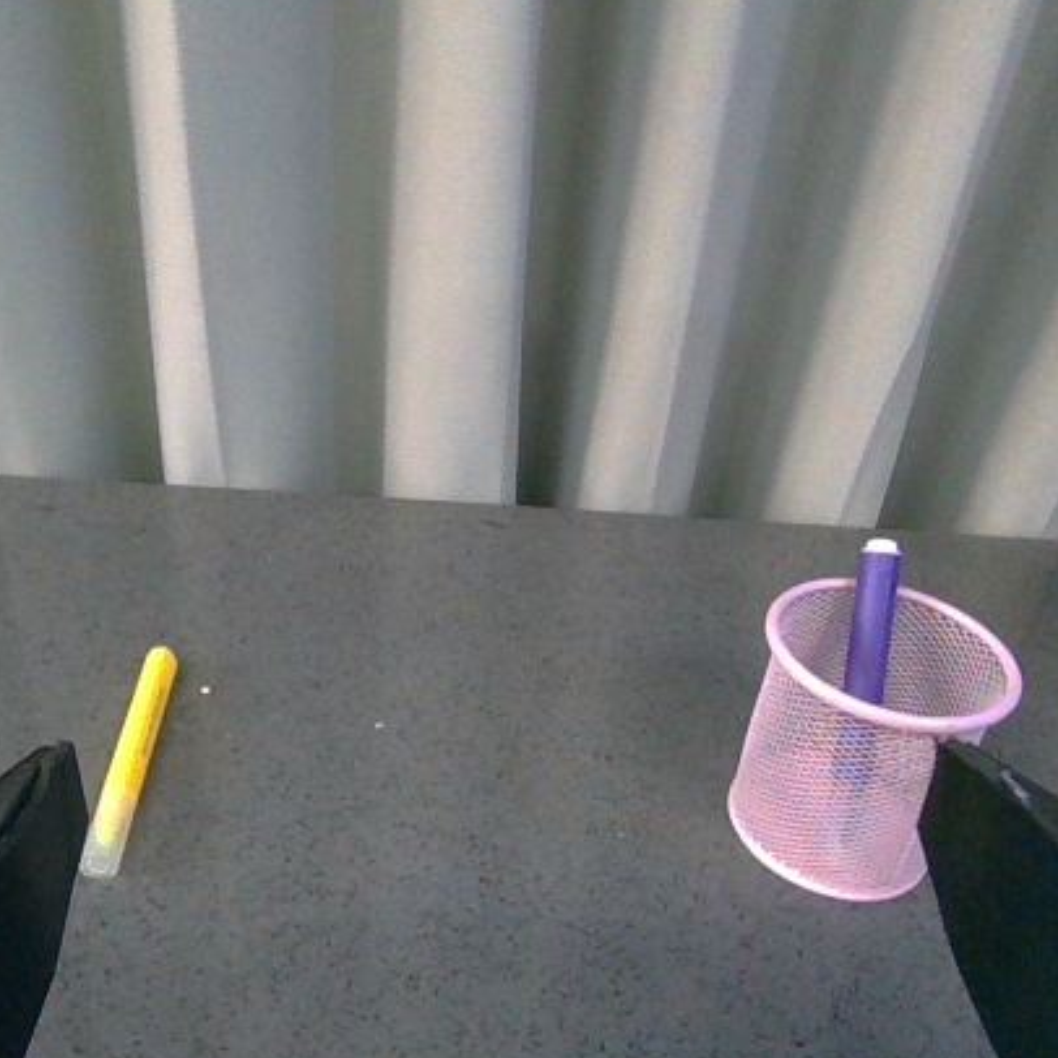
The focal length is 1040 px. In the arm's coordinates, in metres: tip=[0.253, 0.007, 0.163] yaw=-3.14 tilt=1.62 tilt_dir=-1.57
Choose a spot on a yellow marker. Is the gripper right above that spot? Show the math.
Yellow marker: pixel (110, 829)
Going straight down, the gripper lands: below the picture
Gap right in the picture ≈ -0.116 m
Gap up in the picture ≈ 0.237 m
Picture right, in the arm's axes = (cos(yaw), sin(yaw)) = (cos(-3.14), sin(-3.14)) = (-1.000, -0.002)
Picture up, in the arm's axes = (-sin(yaw), cos(yaw)) = (0.002, -1.000)
Move = gap right × picture right + gap up × picture up = -0.116 × (-1.000, -0.002) + 0.237 × (0.002, -1.000) = (0.116, -0.237) m
Target = tip + move = (0.253, 0.007) + (0.116, -0.237) = (0.369, -0.230) m
Length of the move = √(0.116² + (-0.237)²) = 0.264 m
Lined up (within 0.02 m)? 0.264 ≥ 0.02, so no
